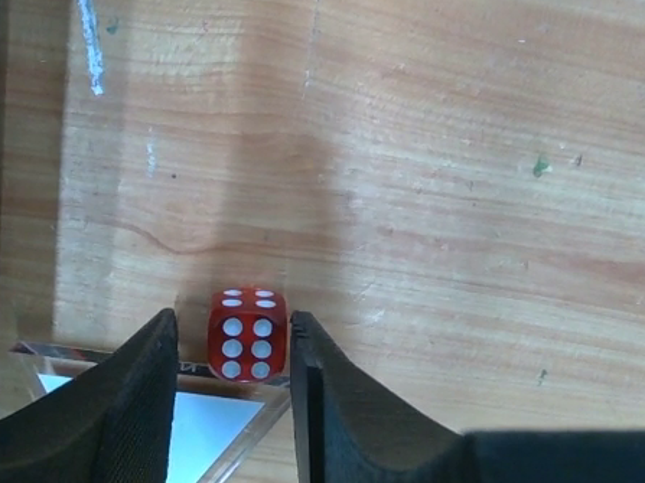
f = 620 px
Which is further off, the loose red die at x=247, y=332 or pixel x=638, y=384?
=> Pixel x=638, y=384 is farther.
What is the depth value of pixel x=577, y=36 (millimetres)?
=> Looks like 147 millimetres.
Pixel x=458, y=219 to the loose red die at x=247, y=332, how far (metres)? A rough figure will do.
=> I get 0.06 metres.
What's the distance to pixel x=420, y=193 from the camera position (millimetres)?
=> Roughly 151 millimetres.
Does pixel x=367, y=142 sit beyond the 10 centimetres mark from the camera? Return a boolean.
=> true
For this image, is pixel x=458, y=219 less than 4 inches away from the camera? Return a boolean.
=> false
